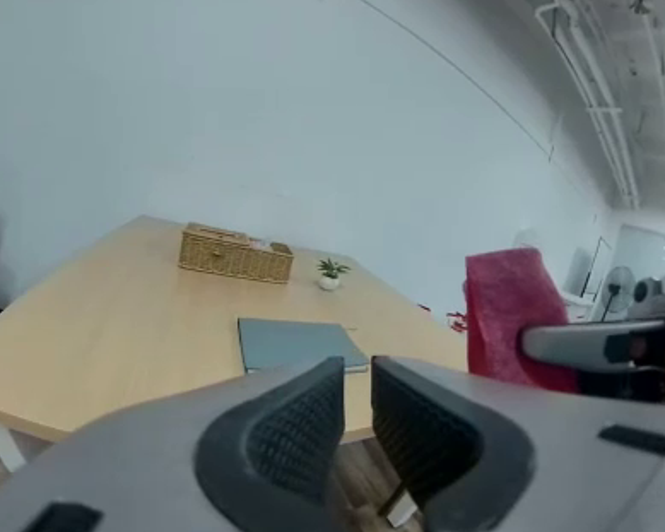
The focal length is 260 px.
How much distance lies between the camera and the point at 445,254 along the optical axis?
1.706 meters

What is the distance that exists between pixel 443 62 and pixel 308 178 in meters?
1.221

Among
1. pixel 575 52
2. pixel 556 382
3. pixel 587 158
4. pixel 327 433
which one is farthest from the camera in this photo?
pixel 587 158

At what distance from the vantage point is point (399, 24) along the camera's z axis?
1.088 meters

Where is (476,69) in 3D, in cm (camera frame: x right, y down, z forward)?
(103.3, -141.3, 135.7)

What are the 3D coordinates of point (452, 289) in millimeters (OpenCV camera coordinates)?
(900, 200, 1835)

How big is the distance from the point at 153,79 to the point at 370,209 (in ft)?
4.134

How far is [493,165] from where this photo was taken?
1661mm

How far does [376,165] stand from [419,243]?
59.1 centimetres

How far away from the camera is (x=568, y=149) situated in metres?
2.069

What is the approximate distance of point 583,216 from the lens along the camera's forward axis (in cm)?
261.7

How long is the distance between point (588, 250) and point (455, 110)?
146.49 inches

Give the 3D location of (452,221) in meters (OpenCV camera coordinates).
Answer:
(0.830, -0.296, 1.644)

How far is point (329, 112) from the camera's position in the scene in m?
1.151

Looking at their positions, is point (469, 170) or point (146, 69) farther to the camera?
point (469, 170)

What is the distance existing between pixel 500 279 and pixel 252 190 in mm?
1173

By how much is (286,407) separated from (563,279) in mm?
4071

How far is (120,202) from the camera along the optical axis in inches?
38.01

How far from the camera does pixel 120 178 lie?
3.062 feet

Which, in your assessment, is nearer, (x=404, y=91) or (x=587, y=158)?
(x=404, y=91)

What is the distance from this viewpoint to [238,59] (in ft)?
3.043

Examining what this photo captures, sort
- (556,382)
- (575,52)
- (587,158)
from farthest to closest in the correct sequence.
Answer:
(587,158), (575,52), (556,382)
